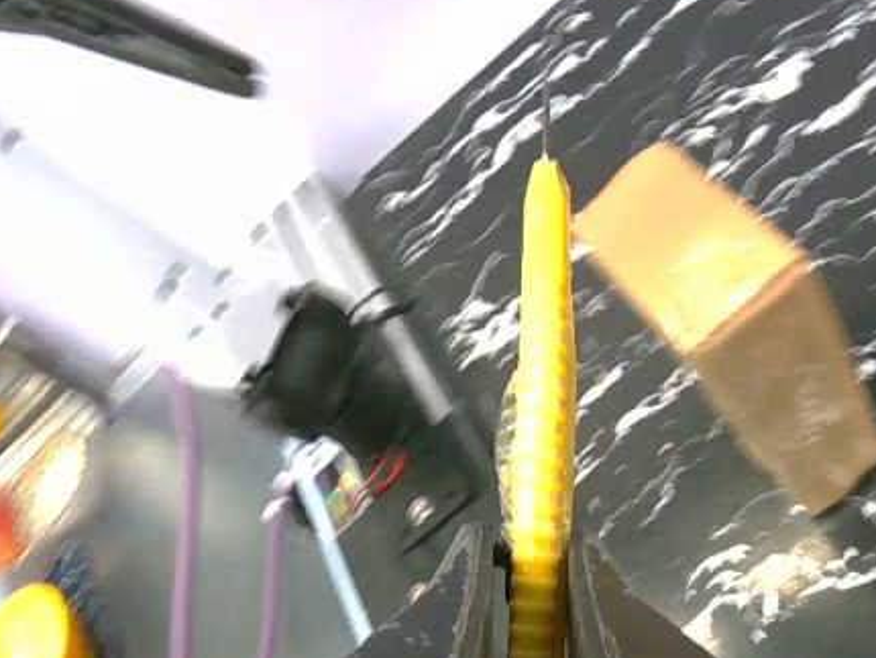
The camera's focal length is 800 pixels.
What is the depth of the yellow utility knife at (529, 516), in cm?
13.7
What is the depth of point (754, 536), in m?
0.429
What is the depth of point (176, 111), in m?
0.670
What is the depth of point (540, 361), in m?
0.137
